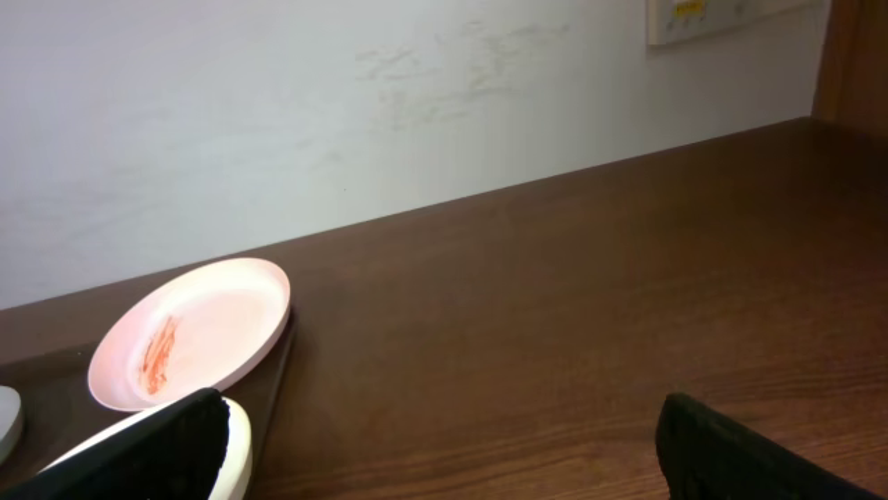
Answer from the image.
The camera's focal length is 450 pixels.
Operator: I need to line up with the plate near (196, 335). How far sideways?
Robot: 0.241 meters to the left.
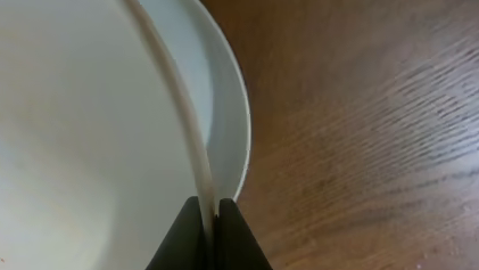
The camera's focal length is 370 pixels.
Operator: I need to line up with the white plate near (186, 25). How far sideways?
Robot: 0.012 meters to the left.
